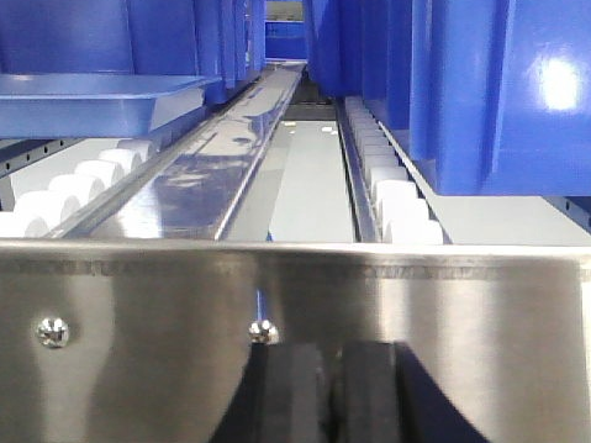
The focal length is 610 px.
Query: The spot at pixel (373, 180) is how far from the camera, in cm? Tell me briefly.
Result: The spot at pixel (373, 180) lies at roughly 34.5 cm from the camera.
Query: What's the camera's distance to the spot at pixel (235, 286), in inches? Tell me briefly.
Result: The spot at pixel (235, 286) has a depth from the camera of 7.3 in.
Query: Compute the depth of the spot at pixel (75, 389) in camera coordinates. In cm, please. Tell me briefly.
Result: In camera coordinates, the spot at pixel (75, 389) has a depth of 18.9 cm.
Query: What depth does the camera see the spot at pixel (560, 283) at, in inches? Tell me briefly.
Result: Relative to the camera, the spot at pixel (560, 283) sits at a depth of 6.6 in.
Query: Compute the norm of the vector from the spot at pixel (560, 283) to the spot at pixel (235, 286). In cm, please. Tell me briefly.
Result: The spot at pixel (560, 283) and the spot at pixel (235, 286) are 9.4 cm apart.
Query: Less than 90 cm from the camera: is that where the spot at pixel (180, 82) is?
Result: yes
